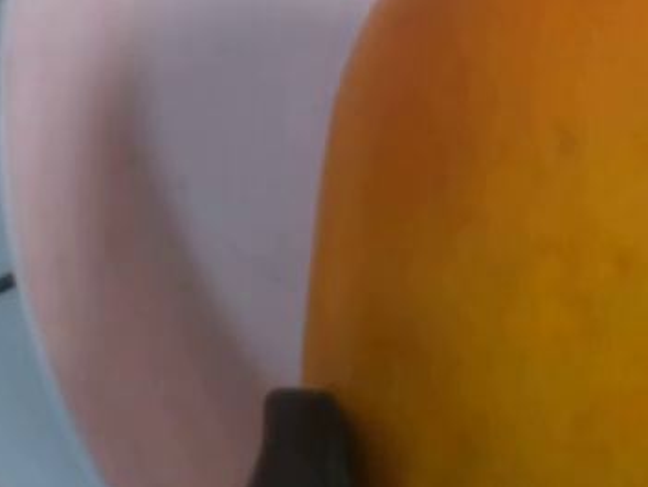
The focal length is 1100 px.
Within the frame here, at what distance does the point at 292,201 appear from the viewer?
0.576 ft

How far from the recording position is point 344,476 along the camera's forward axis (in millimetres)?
93

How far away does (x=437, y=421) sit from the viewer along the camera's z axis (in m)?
0.093

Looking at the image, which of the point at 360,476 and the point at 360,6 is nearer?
the point at 360,476

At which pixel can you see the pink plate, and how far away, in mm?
(169, 160), 175 mm

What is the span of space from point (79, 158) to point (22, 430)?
5.2 centimetres

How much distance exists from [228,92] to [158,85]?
0.44 inches

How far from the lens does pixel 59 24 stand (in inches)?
6.52

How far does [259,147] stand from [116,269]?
0.097ft

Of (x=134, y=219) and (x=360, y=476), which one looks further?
(x=134, y=219)

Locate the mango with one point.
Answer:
(571,271)

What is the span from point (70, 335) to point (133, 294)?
13mm

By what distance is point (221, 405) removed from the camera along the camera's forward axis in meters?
0.176

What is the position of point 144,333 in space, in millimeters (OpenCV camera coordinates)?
(-28, 14, 172)

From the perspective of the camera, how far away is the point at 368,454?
99 millimetres

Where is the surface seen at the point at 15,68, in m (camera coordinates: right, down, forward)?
(-0.046, -0.026, 0.161)

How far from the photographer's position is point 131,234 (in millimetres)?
173

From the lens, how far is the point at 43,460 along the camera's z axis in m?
0.189
